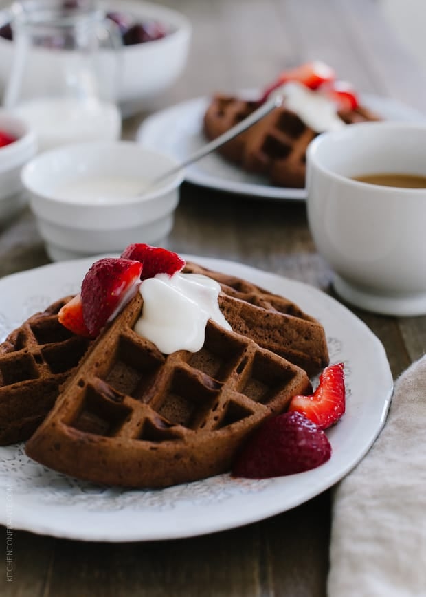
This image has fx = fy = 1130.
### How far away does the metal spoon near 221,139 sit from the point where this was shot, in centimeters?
62.1cm

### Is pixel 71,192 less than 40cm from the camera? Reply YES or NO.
NO

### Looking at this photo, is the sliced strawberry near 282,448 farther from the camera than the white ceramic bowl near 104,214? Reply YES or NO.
NO

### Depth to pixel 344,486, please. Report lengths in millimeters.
426mm

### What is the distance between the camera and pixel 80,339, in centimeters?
47.5cm

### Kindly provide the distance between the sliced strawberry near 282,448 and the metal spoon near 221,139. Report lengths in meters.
0.241m

